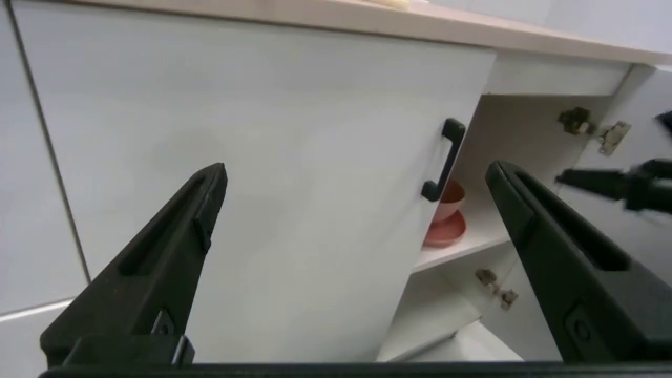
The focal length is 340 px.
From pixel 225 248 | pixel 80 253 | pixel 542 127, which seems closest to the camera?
pixel 80 253

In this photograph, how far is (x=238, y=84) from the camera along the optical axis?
238 millimetres

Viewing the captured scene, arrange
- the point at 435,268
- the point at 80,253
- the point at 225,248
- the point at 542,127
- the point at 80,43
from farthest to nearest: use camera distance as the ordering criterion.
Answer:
the point at 435,268
the point at 542,127
the point at 225,248
the point at 80,253
the point at 80,43

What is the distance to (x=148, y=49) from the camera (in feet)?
0.657

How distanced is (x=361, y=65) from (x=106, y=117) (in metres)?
0.186

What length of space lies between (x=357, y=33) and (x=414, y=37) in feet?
0.176

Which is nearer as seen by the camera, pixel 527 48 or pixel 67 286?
pixel 67 286

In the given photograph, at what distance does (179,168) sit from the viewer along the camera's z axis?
24.8 centimetres

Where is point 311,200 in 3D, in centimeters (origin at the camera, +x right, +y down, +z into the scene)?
(-2.3, 0.6, 33.2)

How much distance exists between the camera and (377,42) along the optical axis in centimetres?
27.6

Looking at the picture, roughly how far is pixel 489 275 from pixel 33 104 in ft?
2.858

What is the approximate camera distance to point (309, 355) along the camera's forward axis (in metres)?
0.487

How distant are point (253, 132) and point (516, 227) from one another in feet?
0.658

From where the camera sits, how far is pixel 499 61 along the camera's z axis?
0.371m

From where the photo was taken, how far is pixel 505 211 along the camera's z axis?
0.403 ft

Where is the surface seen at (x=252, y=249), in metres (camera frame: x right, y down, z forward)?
(-0.078, 0.053, 0.325)

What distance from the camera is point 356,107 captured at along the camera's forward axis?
302mm

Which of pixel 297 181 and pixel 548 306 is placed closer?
pixel 548 306

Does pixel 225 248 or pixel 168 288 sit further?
pixel 225 248

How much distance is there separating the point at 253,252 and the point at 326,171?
103mm

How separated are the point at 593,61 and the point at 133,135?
22.23 inches

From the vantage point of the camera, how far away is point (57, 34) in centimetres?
17.7

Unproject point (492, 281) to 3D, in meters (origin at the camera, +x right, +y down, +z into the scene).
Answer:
(0.377, 0.211, 0.820)
